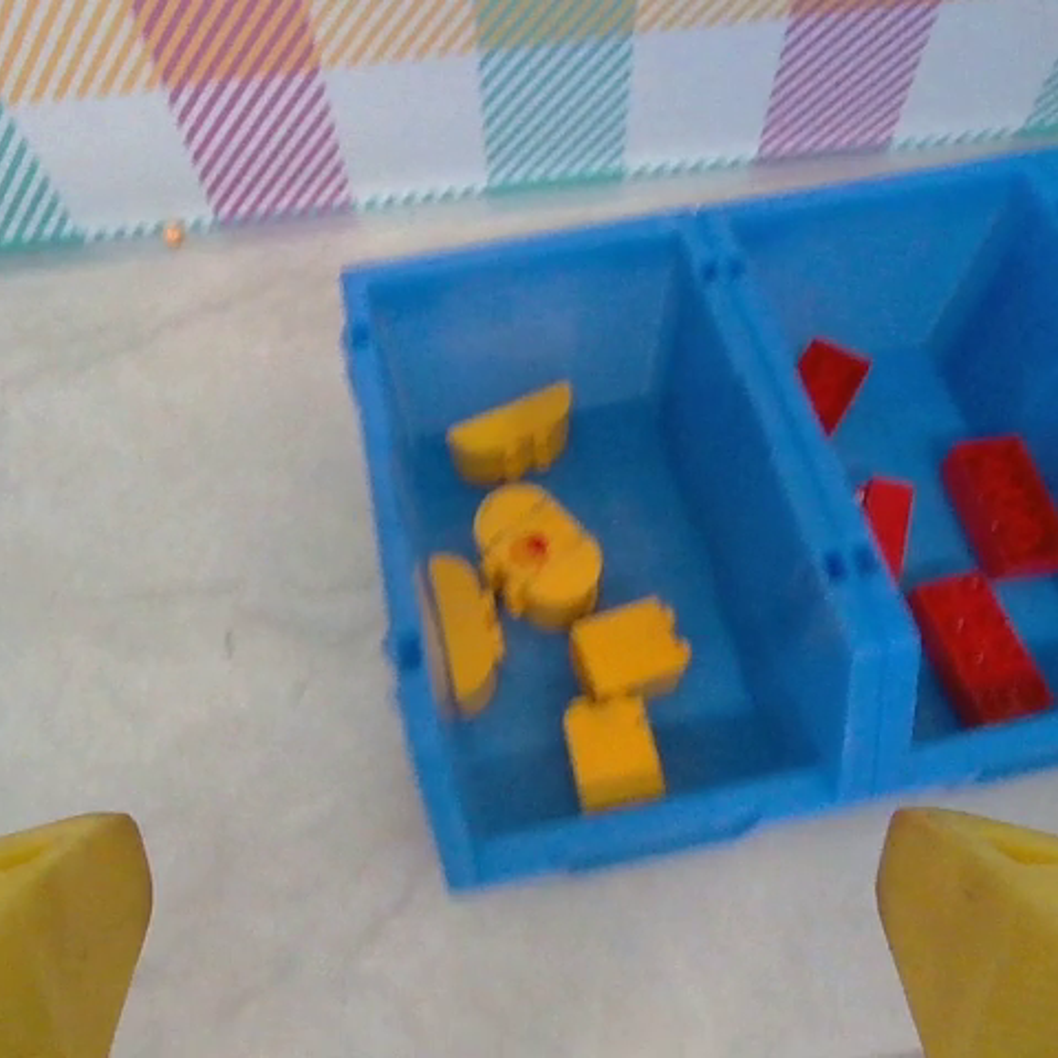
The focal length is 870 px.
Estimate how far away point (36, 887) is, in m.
0.073
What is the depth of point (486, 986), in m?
0.329
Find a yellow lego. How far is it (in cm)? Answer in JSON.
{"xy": [508, 441], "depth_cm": 40.6}
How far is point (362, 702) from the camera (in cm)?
38.4
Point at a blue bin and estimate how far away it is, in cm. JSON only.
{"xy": [679, 468], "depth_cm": 41.8}
